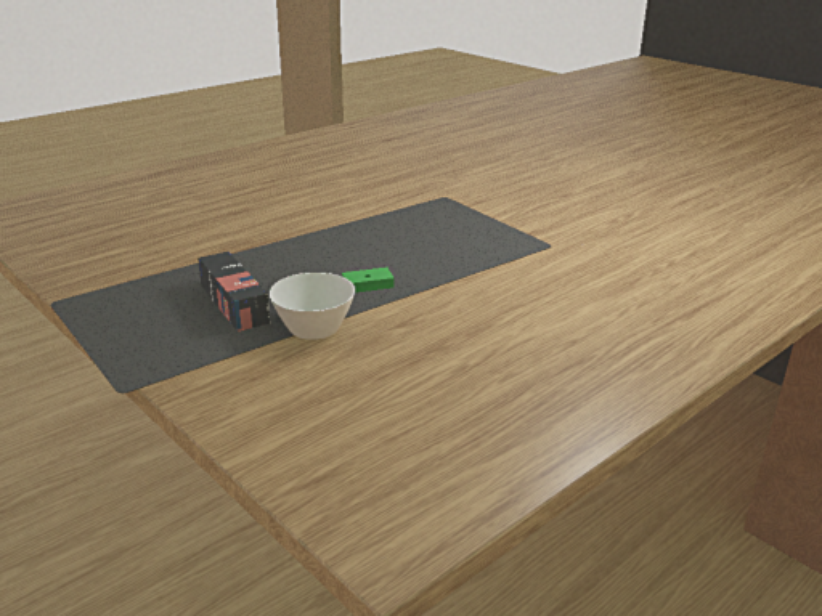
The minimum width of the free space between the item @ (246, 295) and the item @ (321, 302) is 0.6 cm.
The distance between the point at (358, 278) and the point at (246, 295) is 16.8 cm.
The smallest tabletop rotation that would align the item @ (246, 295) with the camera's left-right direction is 60°.
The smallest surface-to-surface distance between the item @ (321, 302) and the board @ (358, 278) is 5.3 cm.
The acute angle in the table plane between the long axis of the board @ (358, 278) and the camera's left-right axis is 17°.
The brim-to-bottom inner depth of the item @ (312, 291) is 4.7 cm.
